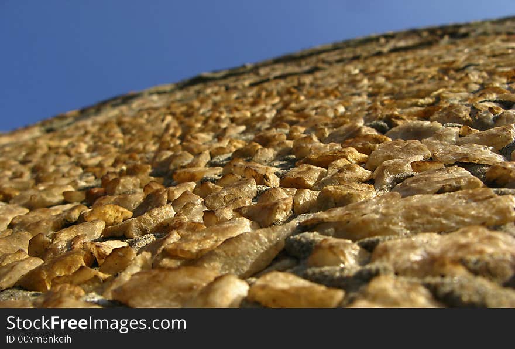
(1) Depth to the stone seen at (247, 251), please. In cm, please. Tell me briefly.
Solution: The depth is 24.9 cm.
(2) What's the straight distance from pixel (356, 261) over to pixel (496, 298)? In cm, please. Tell me briefly.
Solution: The distance is about 4.5 cm.
(3) Give me the range from the camera to pixel (356, 261). In cm, please. Tell me briefly.
Solution: Close to 22.8 cm.
(4) Given 14 cm, is pixel (496, 298) nearer the camera than that?
Solution: Nope
(5) how far between the stone seen at (247, 251) and pixel (195, 284)
In cm, please. Tell me briefly.
Solution: I get 2.5 cm.
(6) Camera-to-pixel (195, 284) range? In cm, please. Tell me briefly.
Solution: It's about 23.2 cm away.
